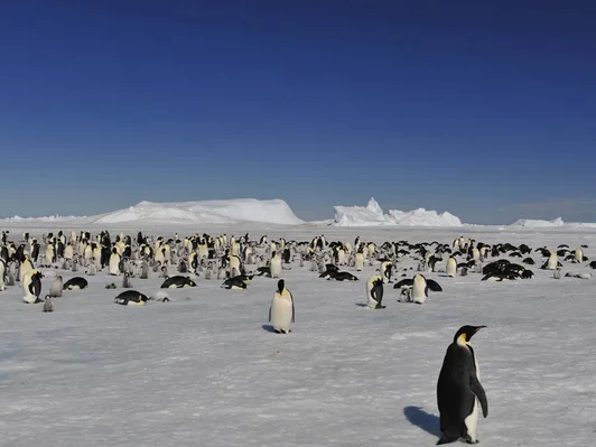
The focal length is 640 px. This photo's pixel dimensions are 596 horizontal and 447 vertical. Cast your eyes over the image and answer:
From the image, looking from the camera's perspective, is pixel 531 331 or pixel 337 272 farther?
pixel 337 272

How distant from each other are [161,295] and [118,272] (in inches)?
315

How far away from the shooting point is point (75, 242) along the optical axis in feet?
103

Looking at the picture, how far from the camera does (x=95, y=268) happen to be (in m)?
22.9

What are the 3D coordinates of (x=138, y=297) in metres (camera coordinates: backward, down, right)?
(-14.18, 1.64, -3.54)

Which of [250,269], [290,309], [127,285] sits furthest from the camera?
[250,269]

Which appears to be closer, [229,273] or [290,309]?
[290,309]

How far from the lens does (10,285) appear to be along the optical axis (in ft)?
58.6

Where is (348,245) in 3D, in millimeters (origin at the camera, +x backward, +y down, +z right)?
(-36032, 1261, 2861)

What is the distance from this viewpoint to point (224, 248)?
37582 millimetres

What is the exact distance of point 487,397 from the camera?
6642 millimetres

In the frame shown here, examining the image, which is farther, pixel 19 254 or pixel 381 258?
pixel 381 258

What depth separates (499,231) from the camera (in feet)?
248

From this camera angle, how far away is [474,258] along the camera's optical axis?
3001cm

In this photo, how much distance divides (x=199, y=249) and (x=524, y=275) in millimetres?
14940

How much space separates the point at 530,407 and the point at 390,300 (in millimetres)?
8656

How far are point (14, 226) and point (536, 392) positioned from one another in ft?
241

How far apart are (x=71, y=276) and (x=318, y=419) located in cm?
1702

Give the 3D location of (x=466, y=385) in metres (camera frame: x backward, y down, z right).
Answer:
(-5.52, 1.40, 1.45)

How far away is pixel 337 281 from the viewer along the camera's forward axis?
20.0m

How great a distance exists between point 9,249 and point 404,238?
37.7 m

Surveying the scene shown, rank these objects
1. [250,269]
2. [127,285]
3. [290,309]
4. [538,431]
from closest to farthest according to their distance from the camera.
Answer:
[538,431] < [290,309] < [127,285] < [250,269]

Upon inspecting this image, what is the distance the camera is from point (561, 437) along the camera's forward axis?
214 inches
